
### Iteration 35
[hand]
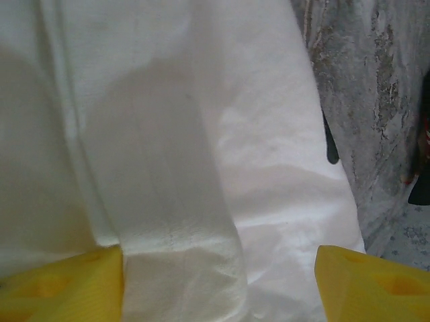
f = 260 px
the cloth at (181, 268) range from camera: 102 millimeters.

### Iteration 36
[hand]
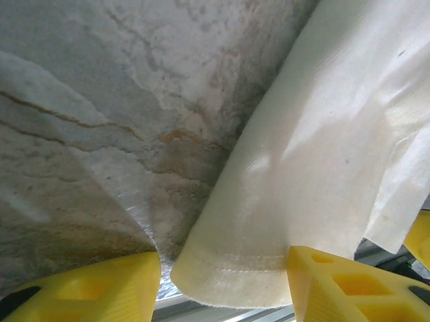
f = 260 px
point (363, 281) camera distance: 70 millimeters.
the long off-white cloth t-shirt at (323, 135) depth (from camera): 87 millimeters.
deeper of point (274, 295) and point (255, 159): Point (274, 295).

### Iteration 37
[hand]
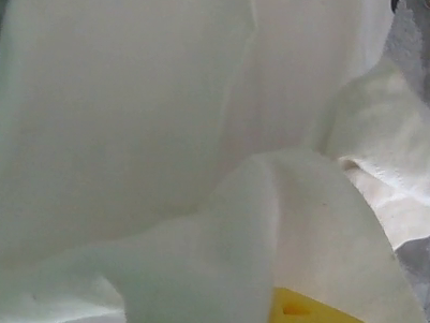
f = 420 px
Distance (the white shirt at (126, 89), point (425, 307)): 528 millimeters.
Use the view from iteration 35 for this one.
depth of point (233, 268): 111 millimeters.

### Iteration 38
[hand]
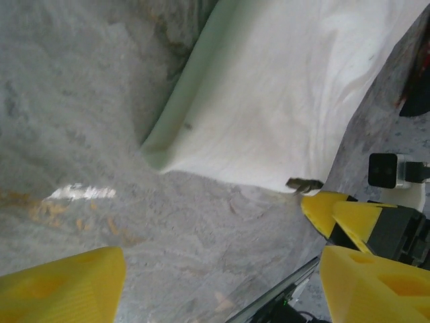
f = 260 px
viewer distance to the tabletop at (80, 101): 88 millimeters.
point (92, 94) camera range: 90 millimeters.
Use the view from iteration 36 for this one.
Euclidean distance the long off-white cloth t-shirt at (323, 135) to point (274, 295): 60 millimeters.
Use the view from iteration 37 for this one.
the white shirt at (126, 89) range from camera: 186 millimeters.
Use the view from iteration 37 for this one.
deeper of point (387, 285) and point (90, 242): Point (90, 242).
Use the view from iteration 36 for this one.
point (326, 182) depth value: 99 millimeters.
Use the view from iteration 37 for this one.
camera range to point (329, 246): 113 millimeters.
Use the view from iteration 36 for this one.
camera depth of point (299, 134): 79 millimeters.
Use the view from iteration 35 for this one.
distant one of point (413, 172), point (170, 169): Point (413, 172).
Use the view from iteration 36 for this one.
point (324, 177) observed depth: 97 millimeters.
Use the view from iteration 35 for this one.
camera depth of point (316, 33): 141 millimeters.
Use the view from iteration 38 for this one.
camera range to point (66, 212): 103 millimeters.
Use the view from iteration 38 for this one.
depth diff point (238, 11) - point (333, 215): -156 millimeters.
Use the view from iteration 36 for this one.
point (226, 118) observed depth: 72 millimeters.
